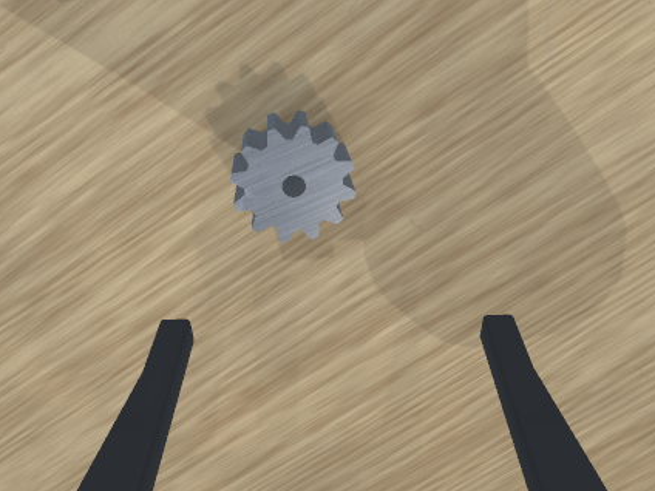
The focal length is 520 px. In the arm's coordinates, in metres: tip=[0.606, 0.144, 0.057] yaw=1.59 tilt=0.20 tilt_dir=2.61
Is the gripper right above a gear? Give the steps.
Gear: pixel (292, 159)
Where the gripper would land: (314, 208)
Gap right in the image ≈ -0.006 m
Gap up in the image ≈ 0.017 m
Image right, in the arm's axes = (cos(yaw), sin(yaw)) = (cos(1.59), sin(1.59)) = (-0.019, 1.000)
Image up, in the arm's axes = (-sin(yaw), cos(yaw)) = (-1.000, -0.019)
Move = gap right × image right + gap up × image up = -0.006 × (-0.019, 1.000) + 0.017 × (-1.000, -0.019) = (-0.017, -0.006) m
Target = tip + move = (0.606, 0.144) + (-0.017, -0.006) = (0.589, 0.138) m
Length of the move = √((-0.017)² + (-0.006)²) = 0.018 m
Lined up (within 0.02 m)? 0.018 < 0.02, so yes
